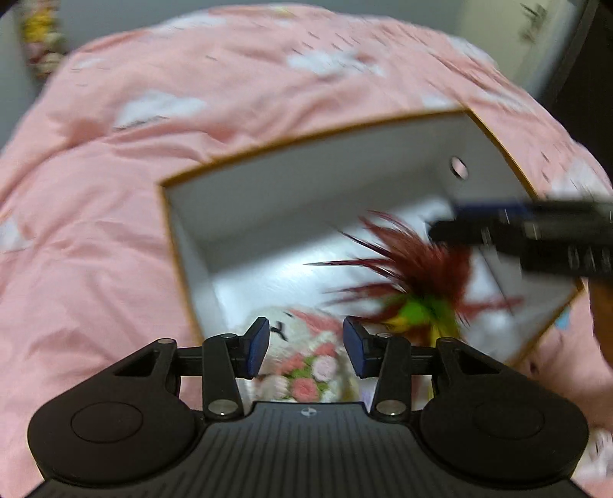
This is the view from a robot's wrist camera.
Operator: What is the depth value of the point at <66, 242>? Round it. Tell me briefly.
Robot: In camera coordinates, the point at <66, 242> has a depth of 21 cm.
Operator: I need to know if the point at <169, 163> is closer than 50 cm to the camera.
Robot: yes
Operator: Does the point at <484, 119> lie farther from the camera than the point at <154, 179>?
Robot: yes
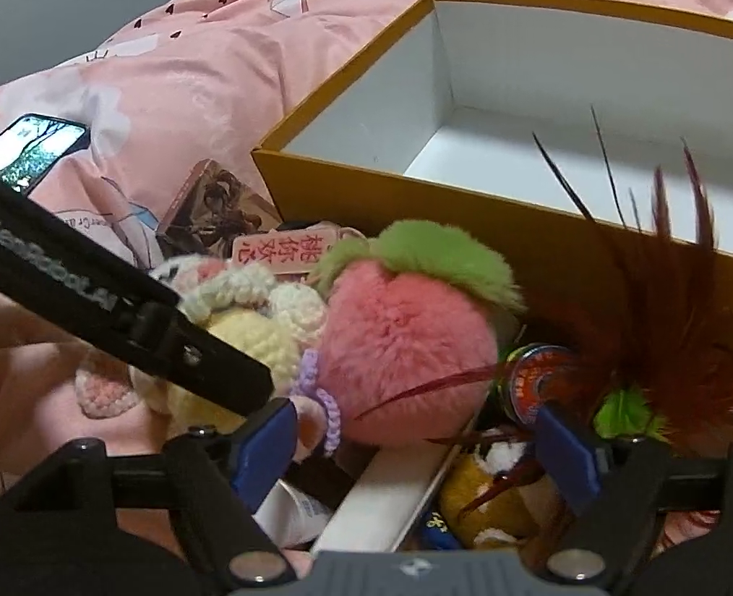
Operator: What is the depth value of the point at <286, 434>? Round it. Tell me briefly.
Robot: In camera coordinates, the point at <286, 434> has a depth of 12 cm.
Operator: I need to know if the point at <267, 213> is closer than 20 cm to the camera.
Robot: no
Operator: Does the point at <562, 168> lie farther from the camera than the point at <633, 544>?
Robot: yes
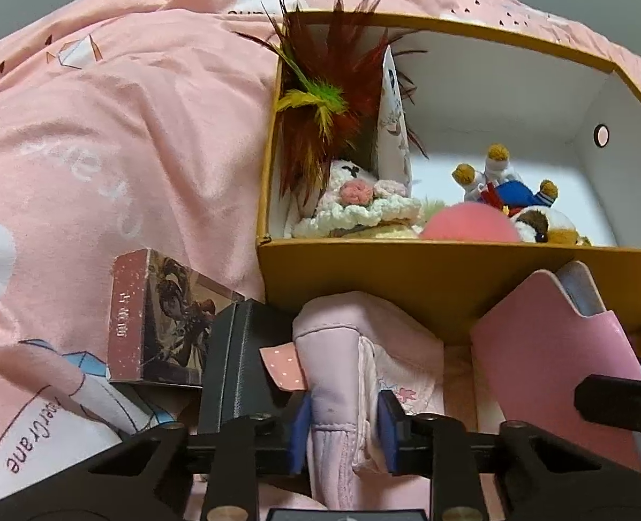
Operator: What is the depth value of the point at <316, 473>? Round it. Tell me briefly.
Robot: In camera coordinates, the point at <316, 473> has a depth of 14 cm.
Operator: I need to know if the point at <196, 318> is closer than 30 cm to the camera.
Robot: yes
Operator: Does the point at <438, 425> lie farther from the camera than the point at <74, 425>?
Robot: no
